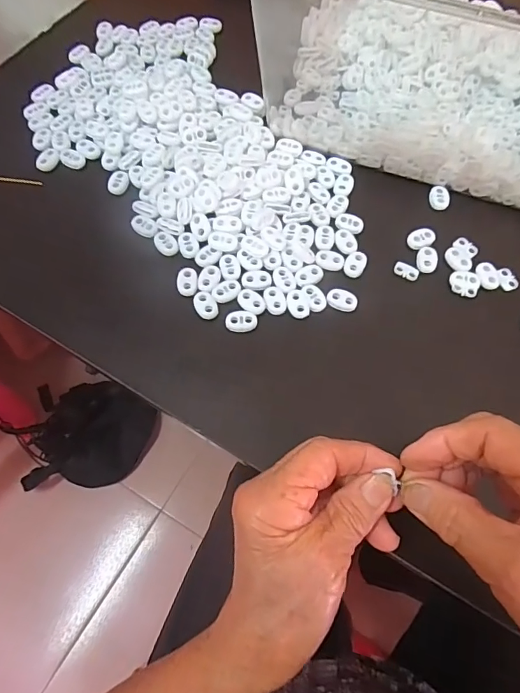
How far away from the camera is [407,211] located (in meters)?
0.369

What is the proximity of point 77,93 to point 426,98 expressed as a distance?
1.036 feet

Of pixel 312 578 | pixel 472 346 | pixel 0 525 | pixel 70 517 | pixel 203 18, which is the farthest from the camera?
pixel 70 517

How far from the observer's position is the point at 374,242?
1.164ft

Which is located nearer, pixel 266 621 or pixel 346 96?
pixel 266 621

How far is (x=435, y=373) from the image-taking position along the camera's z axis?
32.6 cm

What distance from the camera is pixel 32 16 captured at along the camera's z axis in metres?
0.723

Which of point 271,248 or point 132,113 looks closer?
point 271,248

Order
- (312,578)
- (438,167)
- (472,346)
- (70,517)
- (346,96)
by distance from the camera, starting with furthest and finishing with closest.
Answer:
(70,517)
(346,96)
(438,167)
(472,346)
(312,578)

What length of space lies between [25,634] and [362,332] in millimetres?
2042

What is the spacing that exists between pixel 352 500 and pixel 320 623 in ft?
0.183

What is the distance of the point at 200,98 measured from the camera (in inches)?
15.63

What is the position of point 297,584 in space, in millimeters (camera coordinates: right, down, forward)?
(16, 102, 193)

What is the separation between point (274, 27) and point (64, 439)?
86.4cm

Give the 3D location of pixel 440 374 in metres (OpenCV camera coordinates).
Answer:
(0.131, 0.021, 0.326)

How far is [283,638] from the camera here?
0.634 feet

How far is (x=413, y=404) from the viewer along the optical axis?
0.325m

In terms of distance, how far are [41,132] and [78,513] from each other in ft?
3.770

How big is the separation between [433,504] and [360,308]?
0.528ft

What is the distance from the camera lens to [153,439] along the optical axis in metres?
1.033

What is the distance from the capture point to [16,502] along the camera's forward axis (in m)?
1.141

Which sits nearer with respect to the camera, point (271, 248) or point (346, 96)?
point (271, 248)

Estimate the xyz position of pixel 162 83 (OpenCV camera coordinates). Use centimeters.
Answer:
(-8.7, -23.4, 39.9)
